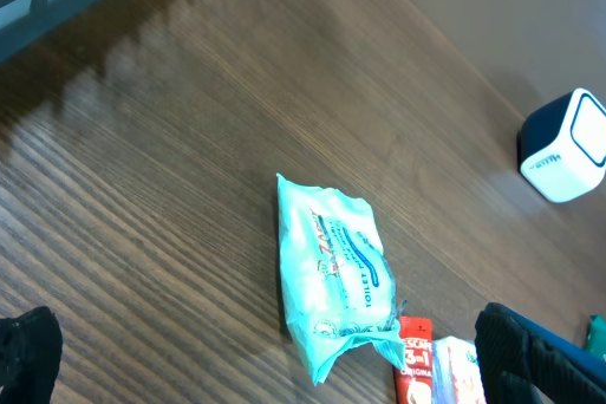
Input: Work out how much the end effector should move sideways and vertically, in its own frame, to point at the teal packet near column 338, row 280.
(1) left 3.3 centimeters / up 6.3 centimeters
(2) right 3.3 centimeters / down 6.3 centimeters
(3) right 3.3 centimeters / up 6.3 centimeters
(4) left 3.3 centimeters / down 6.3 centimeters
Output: (2)
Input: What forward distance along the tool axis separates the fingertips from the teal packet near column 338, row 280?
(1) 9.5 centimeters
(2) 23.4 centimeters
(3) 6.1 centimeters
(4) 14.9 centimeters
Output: (1)
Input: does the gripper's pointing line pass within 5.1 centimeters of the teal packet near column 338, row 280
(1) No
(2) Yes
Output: (1)
